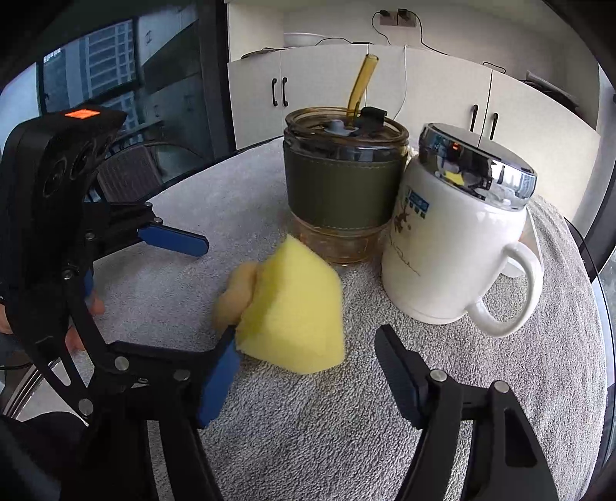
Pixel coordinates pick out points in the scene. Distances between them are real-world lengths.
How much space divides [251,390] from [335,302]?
72mm

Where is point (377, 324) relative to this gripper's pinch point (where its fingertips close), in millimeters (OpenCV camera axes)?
(45, 2, 24)

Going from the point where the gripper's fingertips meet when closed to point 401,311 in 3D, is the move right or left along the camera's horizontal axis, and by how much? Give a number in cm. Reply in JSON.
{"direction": "right", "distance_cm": 6.6}

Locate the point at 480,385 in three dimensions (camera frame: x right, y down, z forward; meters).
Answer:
(0.114, 0.078, 0.112)

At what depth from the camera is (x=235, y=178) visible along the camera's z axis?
320mm

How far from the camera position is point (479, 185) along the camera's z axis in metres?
0.08

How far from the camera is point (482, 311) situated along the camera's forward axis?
0.12 meters

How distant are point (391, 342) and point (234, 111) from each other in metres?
1.31

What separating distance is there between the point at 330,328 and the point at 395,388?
45mm

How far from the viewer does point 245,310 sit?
117mm

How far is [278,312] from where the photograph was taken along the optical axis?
100 millimetres

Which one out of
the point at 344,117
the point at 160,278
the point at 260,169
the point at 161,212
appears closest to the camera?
the point at 344,117

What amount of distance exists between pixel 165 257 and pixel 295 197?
145 mm

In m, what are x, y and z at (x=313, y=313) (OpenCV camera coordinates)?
(0.002, 0.022, 0.112)

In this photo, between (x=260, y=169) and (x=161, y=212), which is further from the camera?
(x=260, y=169)

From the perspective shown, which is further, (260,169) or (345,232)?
(260,169)

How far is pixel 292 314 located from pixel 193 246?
117 mm

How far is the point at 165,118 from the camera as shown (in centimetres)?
140.7

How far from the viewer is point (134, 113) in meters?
1.61

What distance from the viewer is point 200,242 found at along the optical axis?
0.17 meters

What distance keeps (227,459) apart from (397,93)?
0.83 m

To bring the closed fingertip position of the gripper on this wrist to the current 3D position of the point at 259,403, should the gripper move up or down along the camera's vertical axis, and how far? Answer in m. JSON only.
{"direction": "down", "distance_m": 0.042}

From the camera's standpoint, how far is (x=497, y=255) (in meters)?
0.10

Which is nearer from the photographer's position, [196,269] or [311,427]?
[311,427]

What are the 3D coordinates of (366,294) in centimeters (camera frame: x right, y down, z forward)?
(4.3, 2.0, 17.1)

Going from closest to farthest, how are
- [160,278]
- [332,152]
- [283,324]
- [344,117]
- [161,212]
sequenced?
[283,324], [332,152], [344,117], [160,278], [161,212]

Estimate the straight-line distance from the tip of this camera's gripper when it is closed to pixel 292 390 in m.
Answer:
0.04
